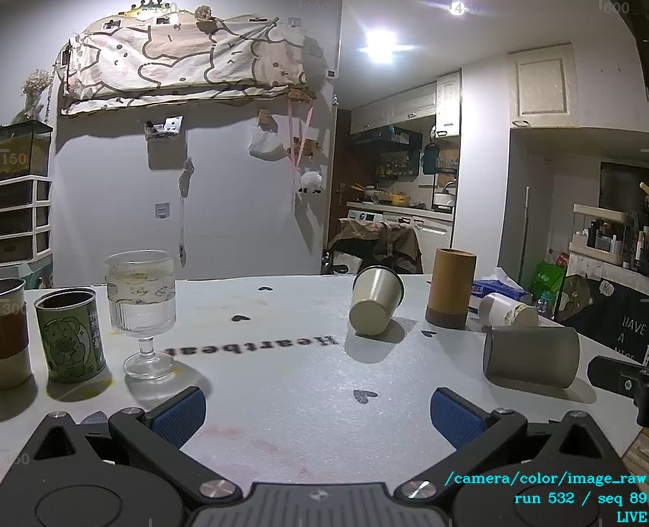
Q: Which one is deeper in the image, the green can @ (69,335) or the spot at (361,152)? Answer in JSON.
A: {"answer": "spot at (361,152)"}
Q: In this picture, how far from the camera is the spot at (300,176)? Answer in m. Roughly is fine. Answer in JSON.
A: {"answer_m": 1.3}
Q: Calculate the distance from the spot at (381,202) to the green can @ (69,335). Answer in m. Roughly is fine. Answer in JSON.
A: {"answer_m": 3.0}
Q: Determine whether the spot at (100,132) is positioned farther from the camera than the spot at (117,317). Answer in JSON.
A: {"answer": true}
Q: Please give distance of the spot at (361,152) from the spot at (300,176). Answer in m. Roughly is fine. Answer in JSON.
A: {"answer_m": 2.5}
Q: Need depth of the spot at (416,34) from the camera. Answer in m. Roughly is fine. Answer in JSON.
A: {"answer_m": 1.6}
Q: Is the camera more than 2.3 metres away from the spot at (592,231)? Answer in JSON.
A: {"answer": false}
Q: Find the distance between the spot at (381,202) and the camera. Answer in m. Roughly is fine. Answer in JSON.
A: {"answer_m": 3.1}
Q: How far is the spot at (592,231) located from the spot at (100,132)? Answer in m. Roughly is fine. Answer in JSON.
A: {"answer_m": 2.1}
